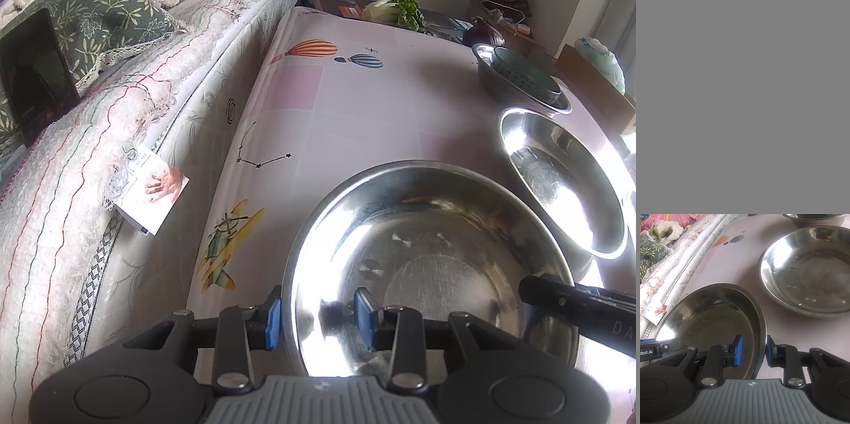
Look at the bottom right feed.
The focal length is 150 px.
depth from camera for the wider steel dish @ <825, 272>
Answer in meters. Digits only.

0.192

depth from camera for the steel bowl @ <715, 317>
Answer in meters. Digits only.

0.205

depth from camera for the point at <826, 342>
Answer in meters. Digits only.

0.148

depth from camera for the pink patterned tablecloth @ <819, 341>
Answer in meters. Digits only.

0.152

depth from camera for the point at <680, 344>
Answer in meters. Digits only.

0.190

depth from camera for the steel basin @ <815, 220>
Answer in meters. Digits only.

0.207

